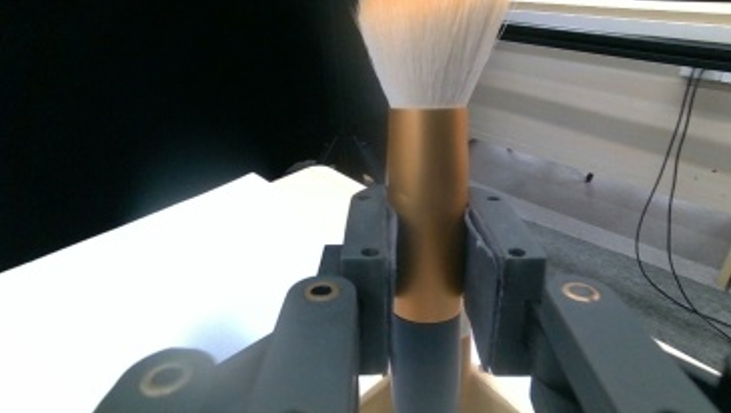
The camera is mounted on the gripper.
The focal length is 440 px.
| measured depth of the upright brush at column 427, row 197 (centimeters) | 8.5 |
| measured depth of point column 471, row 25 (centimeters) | 7.7 |
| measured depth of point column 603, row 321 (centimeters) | 6.0 |
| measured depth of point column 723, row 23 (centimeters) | 90.7 |
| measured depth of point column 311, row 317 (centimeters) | 6.3 |
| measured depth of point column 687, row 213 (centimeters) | 144.8 |
